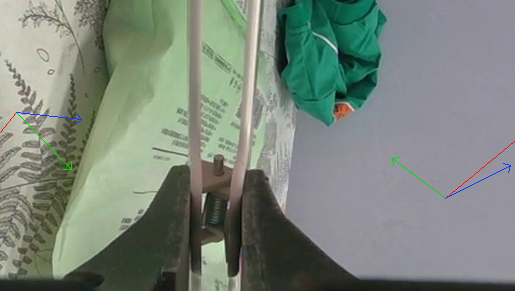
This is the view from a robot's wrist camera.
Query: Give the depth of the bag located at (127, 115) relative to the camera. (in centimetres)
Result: Estimated at 23.2 cm.
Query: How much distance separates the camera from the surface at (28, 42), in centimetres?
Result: 19.9 cm, roughly.
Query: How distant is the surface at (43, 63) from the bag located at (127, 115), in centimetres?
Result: Around 4.3 cm, point to point.
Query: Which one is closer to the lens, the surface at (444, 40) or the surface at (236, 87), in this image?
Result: The closer one is the surface at (236, 87).
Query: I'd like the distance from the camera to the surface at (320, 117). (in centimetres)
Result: About 69.7 cm from the camera.
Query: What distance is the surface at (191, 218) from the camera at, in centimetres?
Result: It's 10.2 cm away.
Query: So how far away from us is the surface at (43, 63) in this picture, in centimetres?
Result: It's 21.0 cm away.
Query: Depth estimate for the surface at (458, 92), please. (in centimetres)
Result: I'd estimate 86.3 cm.
